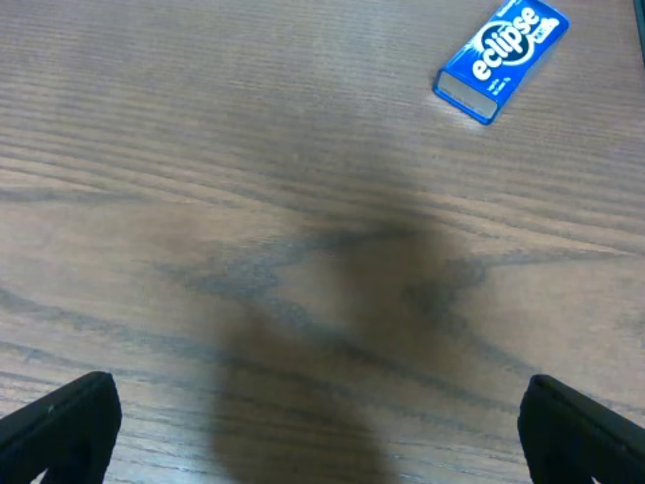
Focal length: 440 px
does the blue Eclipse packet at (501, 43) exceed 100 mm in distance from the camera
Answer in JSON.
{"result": true}
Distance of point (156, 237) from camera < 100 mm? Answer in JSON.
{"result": false}
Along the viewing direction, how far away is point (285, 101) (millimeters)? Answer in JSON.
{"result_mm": 248}
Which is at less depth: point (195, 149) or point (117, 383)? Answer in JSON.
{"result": "point (117, 383)"}
